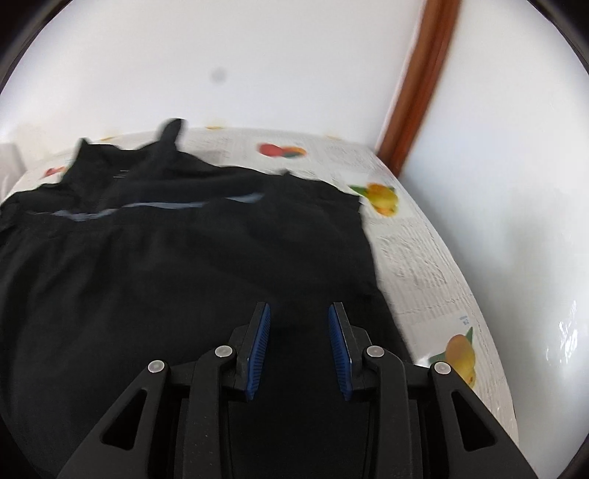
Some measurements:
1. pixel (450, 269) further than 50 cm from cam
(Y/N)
N
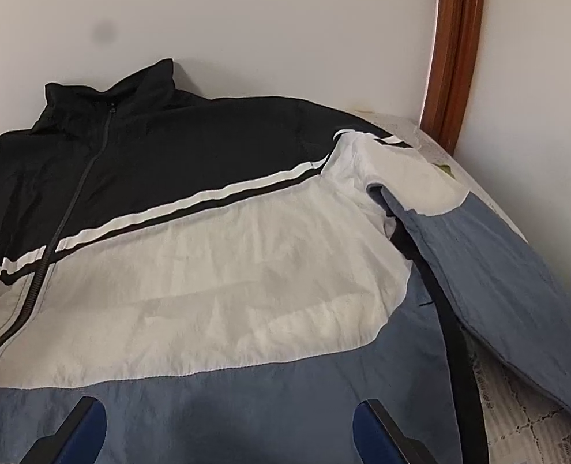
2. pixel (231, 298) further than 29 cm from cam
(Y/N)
N
